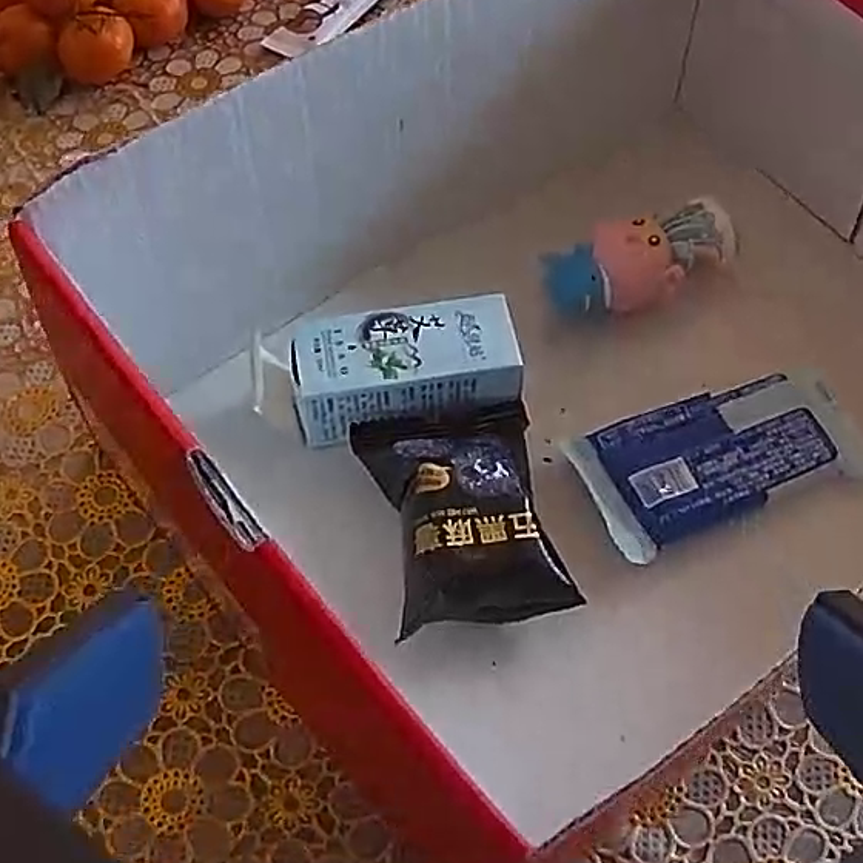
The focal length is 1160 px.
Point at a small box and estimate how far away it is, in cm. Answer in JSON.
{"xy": [446, 352], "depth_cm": 35.5}
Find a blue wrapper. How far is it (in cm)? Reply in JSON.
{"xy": [677, 470], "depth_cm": 35.4}
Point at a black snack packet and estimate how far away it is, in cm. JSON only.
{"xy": [480, 560], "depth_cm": 31.9}
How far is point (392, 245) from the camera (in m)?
0.409
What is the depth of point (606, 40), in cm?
41.6
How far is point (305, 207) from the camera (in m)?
0.366
